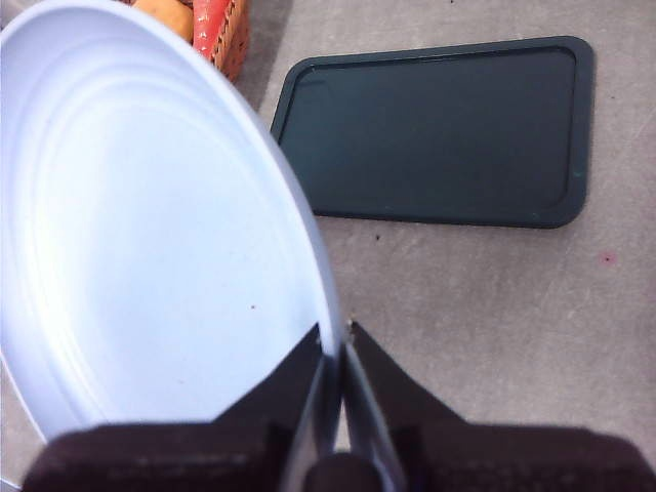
1. distance from camera to the blue plate at (x=155, y=236)?
about 18.0 cm
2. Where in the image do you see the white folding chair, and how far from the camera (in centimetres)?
I don't see any white folding chair in this image.
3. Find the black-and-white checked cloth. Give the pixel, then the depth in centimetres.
I can't spot any black-and-white checked cloth.
